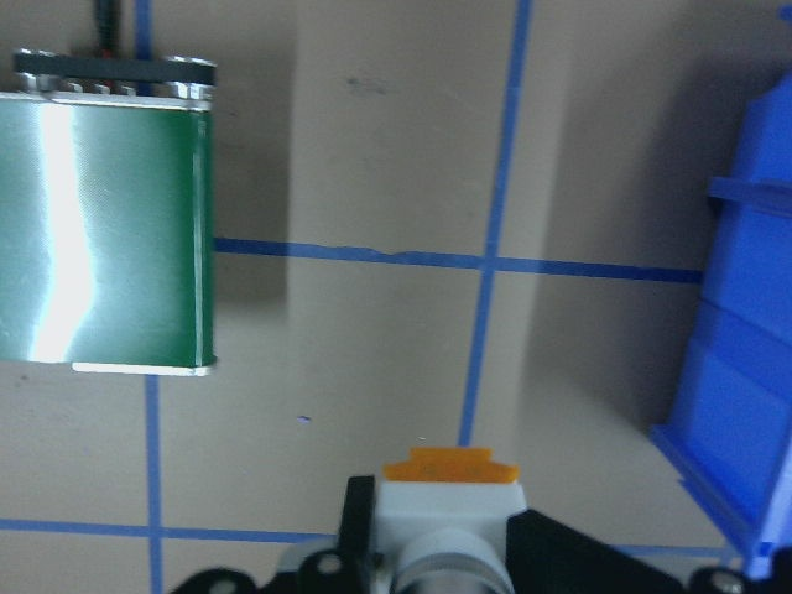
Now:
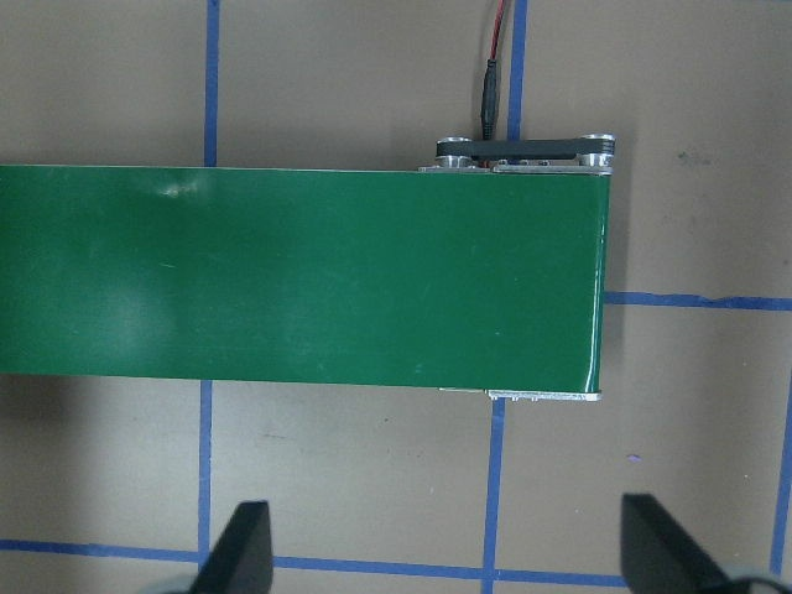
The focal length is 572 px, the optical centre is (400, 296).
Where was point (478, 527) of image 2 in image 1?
[140, 487]
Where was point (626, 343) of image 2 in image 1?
[292, 299]
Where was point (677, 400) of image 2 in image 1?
[349, 361]
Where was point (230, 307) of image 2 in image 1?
out of view
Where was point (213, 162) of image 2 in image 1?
out of view
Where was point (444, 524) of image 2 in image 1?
[103, 483]
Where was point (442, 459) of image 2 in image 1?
[93, 418]
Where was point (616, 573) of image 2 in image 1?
[290, 531]
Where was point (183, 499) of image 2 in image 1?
out of view
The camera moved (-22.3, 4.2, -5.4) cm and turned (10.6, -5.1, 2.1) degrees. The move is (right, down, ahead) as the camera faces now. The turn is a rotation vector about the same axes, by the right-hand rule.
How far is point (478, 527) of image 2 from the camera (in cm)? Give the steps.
In image 1: (140, 487)
Lens distortion: small
Corrected for the turn = (140, 487) rotated by (-10.6, 5.1, -2.1) degrees = (190, 613)
Disparity in x = 190 - 478 = -288 px
Pixels from centre = 190 - 400 = -210 px
Depth = (focal length * move right - pixels from centre * move ahead) / disparity = (572 * (-22.3) - (-210) * (-5.4)) / (-288) = (-12755.6 - 1134) / (-288) = -13889.6 / (-288) = 48.2 cm
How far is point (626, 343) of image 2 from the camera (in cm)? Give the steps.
In image 1: (292, 299)
Lens distortion: small
Corrected for the turn = (292, 299) rotated by (-10.6, 5.1, -2.1) degrees = (345, 409)
Disparity in x = 345 - 626 = -281 px
Pixels from centre = 345 - 400 = -55 px
Depth = (focal length * move right - pixels from centre * move ahead) / disparity = (572 * (-22.3) - (-55) * (-5.4)) / (-281) = (-12755.6 - 297) / (-281) = -13052.6 / (-281) = 46.5 cm
